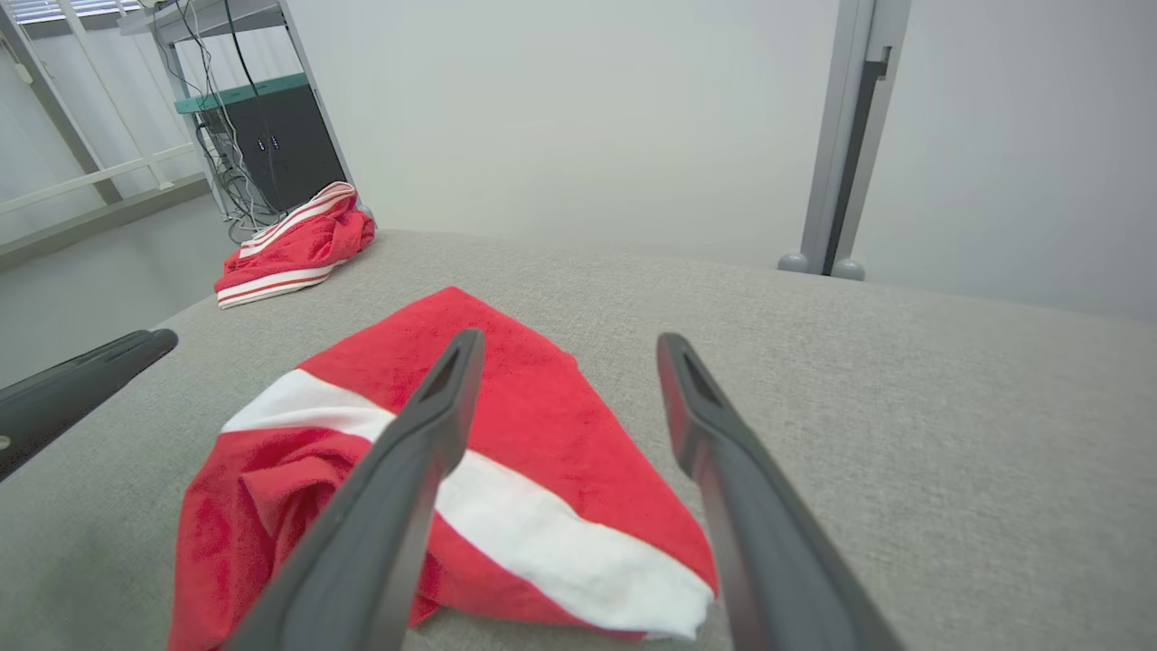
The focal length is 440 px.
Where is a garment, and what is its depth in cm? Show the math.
Pixel: (291, 256)
Endpoints: (219, 304), (359, 210)
Apparent size = √((359 - 219)² + (304 - 210)²) = 169 px
True size ≈ 17.7 cm
Distance = focal length × true size / apparent size = 440 × 17.7 / 169 = 46.1 cm
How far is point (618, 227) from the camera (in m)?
0.752
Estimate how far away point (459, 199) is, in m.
0.908
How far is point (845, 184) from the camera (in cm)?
56.7
